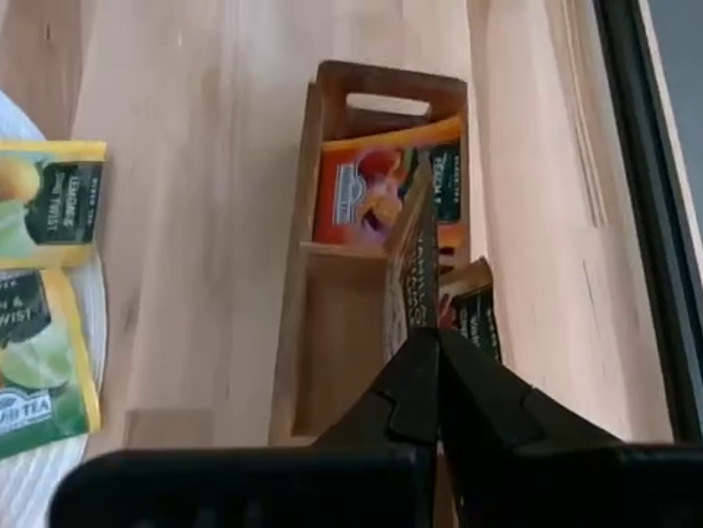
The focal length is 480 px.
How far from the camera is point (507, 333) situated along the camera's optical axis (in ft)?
0.809

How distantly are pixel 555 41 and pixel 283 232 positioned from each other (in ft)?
0.749

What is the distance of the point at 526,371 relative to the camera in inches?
9.49

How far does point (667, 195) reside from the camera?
264 mm

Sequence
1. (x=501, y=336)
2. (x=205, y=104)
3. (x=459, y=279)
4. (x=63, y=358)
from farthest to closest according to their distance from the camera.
(x=205, y=104)
(x=501, y=336)
(x=63, y=358)
(x=459, y=279)

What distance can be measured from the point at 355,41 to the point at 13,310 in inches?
9.11

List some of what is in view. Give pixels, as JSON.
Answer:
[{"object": "held packet", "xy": [410, 286]}]

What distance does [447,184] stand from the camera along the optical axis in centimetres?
21.6

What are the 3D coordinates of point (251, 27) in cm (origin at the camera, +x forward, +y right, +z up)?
(29.2, -6.0, 14.3)

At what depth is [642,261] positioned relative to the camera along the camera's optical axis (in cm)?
26.6

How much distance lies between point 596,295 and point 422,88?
5.93 inches

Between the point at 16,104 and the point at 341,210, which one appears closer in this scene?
the point at 341,210

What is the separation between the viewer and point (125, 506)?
0.037 metres

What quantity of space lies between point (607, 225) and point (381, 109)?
15.2cm

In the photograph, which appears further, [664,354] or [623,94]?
[623,94]

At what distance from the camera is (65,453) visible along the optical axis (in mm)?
213

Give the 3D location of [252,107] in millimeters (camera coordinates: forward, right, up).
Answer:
(275, -55, 88)

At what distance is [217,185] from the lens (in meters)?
0.258
